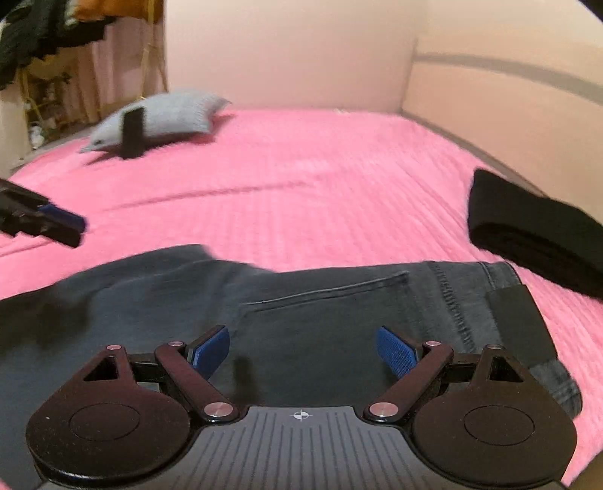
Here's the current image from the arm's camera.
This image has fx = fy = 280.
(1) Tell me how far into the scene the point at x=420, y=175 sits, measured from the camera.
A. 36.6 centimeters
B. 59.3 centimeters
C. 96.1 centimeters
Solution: B
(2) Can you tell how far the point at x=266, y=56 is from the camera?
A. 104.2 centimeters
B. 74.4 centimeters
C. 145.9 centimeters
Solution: A
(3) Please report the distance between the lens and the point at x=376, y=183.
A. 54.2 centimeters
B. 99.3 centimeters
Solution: A
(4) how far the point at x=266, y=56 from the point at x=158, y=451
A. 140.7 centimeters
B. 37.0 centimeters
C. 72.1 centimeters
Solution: A
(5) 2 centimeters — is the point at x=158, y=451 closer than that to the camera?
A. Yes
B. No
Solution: B
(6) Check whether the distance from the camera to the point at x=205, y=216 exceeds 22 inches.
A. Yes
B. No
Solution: B
